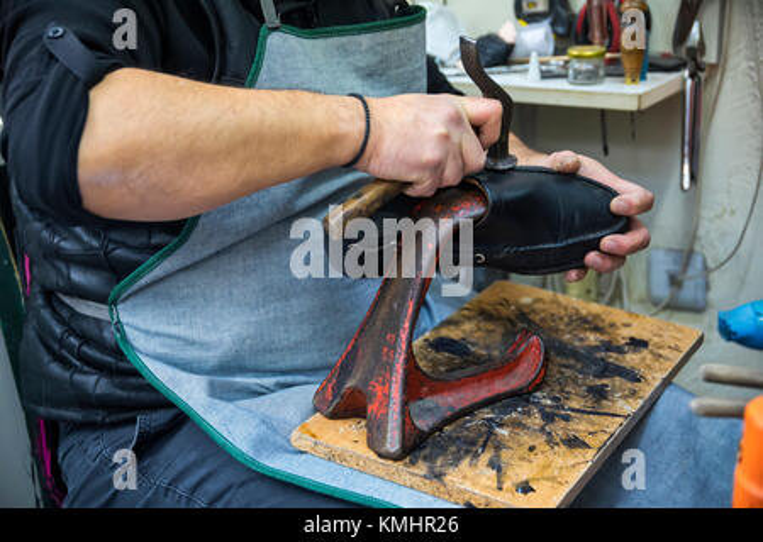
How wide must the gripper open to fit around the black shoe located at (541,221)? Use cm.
About 9.7 cm
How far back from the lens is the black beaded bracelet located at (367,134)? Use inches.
About 38.4 in
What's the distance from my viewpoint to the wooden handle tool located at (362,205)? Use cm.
About 95.6 cm
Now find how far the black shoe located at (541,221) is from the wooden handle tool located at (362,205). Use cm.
About 18.2 cm
